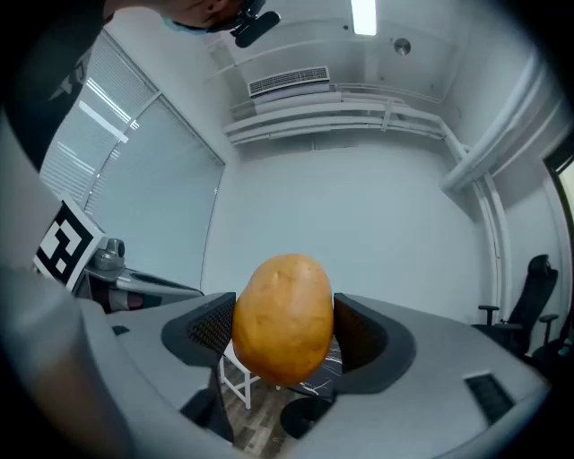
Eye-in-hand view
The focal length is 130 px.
Query: What depth does the camera see the potato at, in centimetres?
Result: 6 cm
